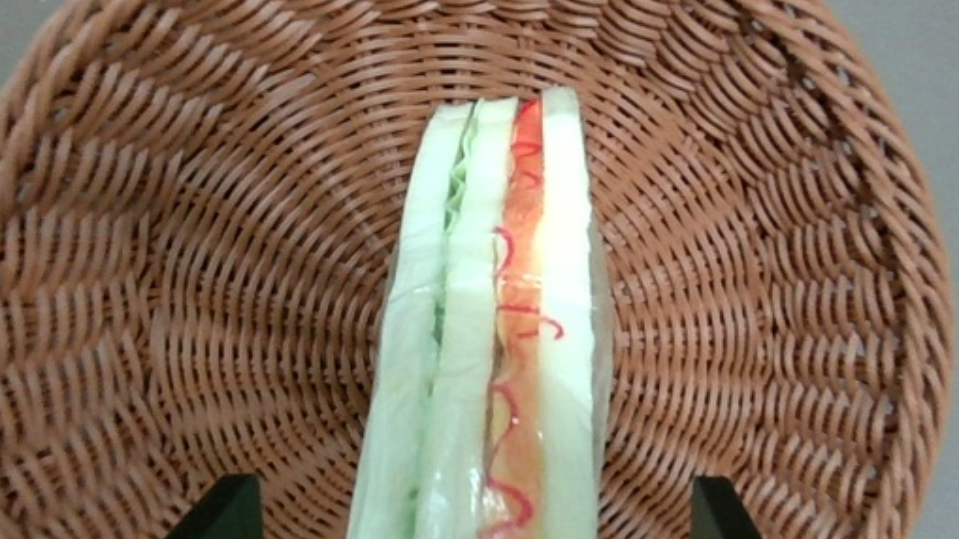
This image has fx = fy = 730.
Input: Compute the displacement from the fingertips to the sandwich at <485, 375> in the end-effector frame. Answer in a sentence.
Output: The arm brings its fingertips to the sandwich at <485, 375> by translating the gripper 0.1 centimeters to the right, 2.7 centimeters up and 0.4 centimeters back.
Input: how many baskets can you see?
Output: just one
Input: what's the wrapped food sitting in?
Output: it's sitting in a round woven basket.
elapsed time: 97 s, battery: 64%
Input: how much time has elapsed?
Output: 97 seconds
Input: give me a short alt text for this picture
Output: a plastic-wrapped sandwich lies in a brown wicker basket, seen from above.
